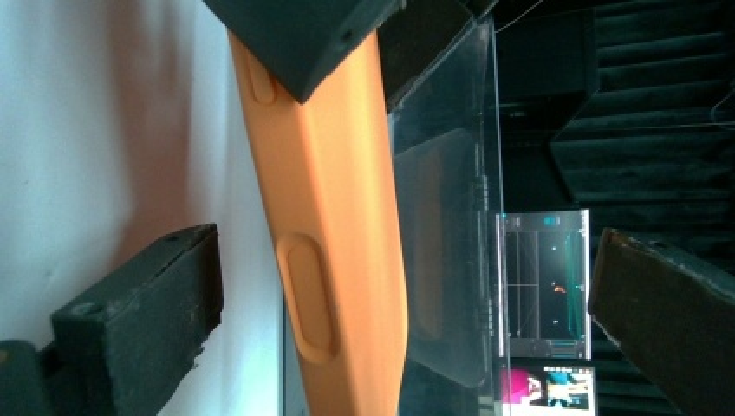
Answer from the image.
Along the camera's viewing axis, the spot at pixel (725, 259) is 179 centimeters out.
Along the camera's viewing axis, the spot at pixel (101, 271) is 9 centimeters out.
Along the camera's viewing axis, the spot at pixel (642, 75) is 184 centimeters out.
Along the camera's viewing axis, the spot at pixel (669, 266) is 7 centimeters out.
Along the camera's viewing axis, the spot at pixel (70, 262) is 8 centimeters out.
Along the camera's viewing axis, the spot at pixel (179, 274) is 6 centimeters out.
